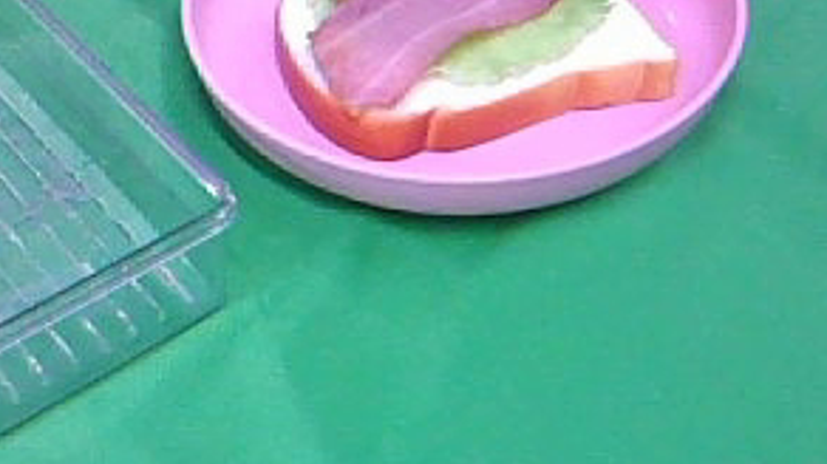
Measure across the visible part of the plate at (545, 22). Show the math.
True size ~ 20.7 cm
Edge pixels: (182, 22), (746, 22)
Apparent size = 746 - 182 = 564 px
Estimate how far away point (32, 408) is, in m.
0.437
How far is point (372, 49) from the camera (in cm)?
50.8
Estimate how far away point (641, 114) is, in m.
0.512
